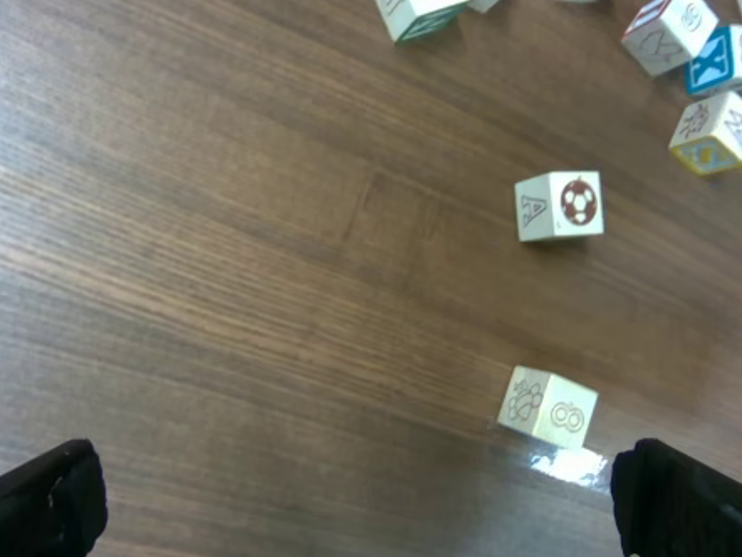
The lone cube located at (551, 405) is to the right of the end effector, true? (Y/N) Y
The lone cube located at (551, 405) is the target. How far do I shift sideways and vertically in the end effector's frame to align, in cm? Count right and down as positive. [8.5, 9.0]
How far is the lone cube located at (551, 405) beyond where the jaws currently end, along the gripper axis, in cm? 12.6
